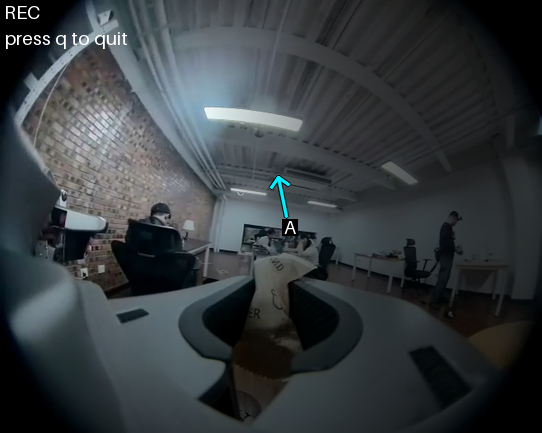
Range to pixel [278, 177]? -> 3.28 m
